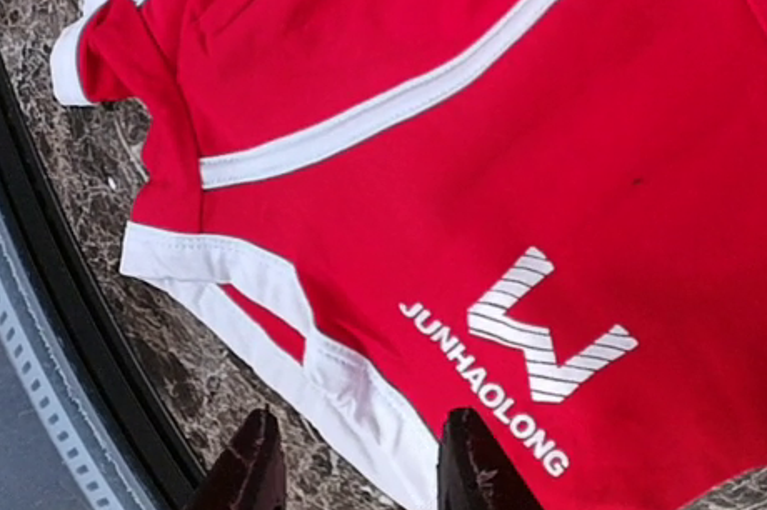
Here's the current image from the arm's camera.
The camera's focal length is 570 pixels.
What movement along the gripper's own three axes takes its tips to the underwear near x=507, y=105? Answer in meters. Format: JSON Use signs: + is right and down and forward.
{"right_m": 0.033, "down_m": -0.046, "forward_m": 0.059}

